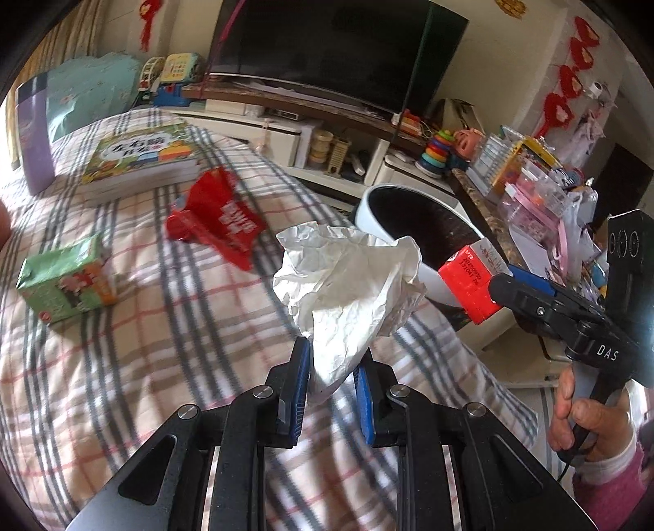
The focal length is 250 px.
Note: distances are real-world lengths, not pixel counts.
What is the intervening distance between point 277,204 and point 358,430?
22.8cm

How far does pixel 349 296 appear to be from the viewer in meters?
0.096

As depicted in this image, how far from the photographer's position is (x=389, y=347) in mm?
192

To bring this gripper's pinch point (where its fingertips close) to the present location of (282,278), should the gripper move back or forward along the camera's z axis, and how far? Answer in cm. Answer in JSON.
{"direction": "back", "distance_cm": 2.4}

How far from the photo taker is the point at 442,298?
22.9cm

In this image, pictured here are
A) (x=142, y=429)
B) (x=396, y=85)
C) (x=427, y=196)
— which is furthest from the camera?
(x=396, y=85)

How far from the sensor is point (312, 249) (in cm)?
9.3

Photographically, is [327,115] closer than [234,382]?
No

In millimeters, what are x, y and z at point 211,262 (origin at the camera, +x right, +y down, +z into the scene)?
(-97, -15, 191)

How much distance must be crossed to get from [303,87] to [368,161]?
1.781 feet

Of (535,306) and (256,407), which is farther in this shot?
(535,306)

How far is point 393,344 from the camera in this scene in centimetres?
19.4

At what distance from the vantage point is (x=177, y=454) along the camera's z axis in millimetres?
44

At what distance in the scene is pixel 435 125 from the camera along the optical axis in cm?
109.1

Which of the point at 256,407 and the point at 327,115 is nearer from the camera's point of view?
the point at 256,407

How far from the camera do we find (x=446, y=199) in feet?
3.664

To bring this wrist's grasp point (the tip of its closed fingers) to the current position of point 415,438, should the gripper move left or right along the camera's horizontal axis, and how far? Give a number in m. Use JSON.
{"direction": "right", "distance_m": 0.022}

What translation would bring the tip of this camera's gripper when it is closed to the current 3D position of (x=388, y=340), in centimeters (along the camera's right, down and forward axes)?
(4.6, 1.4, 6.6)

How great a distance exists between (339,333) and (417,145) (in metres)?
1.198

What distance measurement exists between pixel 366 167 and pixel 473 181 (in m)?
0.631

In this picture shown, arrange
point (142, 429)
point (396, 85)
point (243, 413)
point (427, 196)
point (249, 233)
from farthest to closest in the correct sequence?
1. point (396, 85)
2. point (427, 196)
3. point (249, 233)
4. point (142, 429)
5. point (243, 413)

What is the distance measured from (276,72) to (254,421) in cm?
145.8

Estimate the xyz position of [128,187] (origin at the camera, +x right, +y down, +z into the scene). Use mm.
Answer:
(-235, -107, 210)

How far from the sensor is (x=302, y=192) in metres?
0.286

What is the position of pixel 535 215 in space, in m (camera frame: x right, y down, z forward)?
(0.583, -0.183, 0.530)

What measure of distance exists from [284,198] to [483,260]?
211mm

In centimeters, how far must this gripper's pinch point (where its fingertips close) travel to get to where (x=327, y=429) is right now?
6.0
